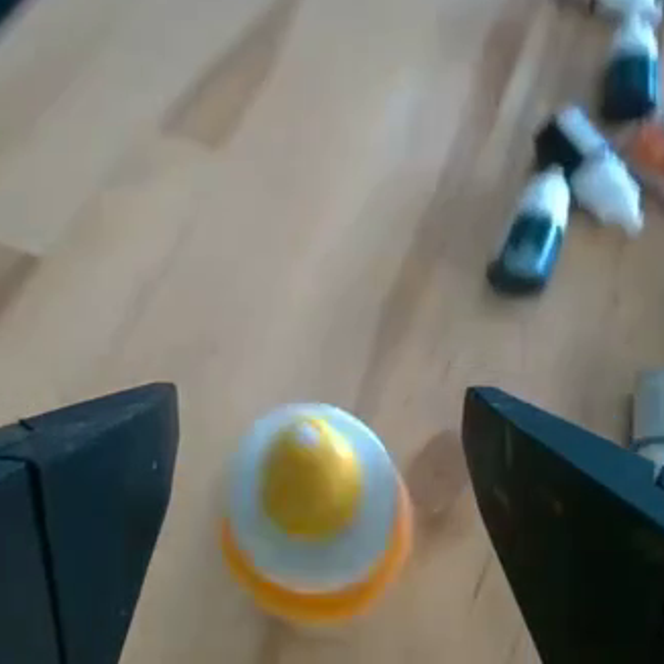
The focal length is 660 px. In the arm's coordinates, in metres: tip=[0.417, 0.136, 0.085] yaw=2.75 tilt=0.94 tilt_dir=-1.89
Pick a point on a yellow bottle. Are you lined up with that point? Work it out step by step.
Yellow bottle: pixel (310, 493)
Where the gripper would land if it went straight down: (335, 539)
Gap right in the picture: about -0.004 m
Gap up in the picture: about -0.015 m, ignoring height (the point only appears above the landing spot because of the viewpoint)
Picture right, in the arm's axes = (cos(yaw), sin(yaw)) = (cos(2.75), sin(2.75)) = (-0.924, 0.382)
Picture up, in the arm's axes = (-sin(yaw), cos(yaw)) = (-0.382, -0.924)
Move = gap right * picture right + gap up * picture up = -0.004 * (-0.924, 0.382) + (-0.015) * (-0.382, -0.924) = (0.009, 0.012) m
New position = tip + move = (0.417, 0.136) + (0.009, 0.012) = (0.426, 0.148) m
Distance to move = sqrt(0.009^2 + 0.012^2) = 0.015 m
Lined up (within 0.02 m)? 0.015 < 0.02, so yes
